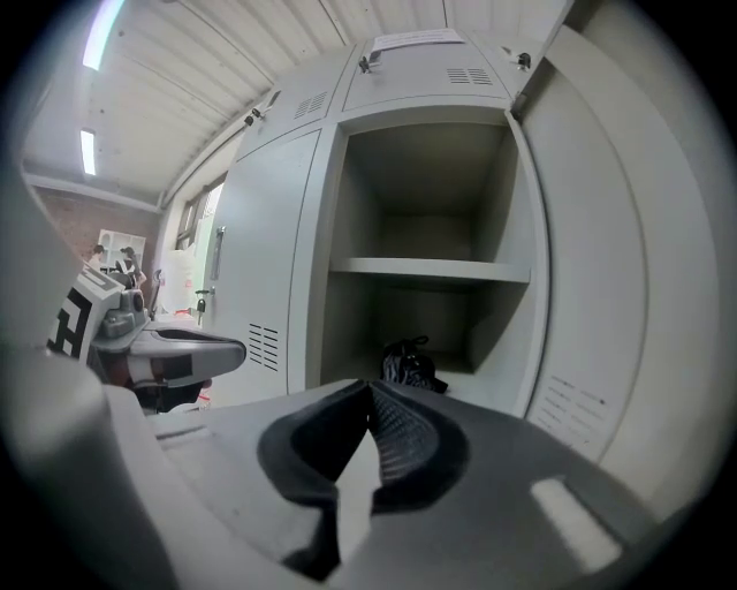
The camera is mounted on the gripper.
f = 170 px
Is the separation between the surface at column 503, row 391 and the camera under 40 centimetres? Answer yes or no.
Yes

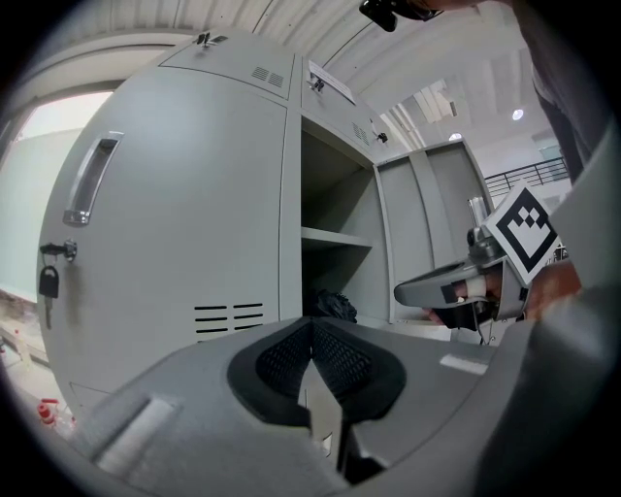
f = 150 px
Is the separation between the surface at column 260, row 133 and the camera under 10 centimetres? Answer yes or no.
No

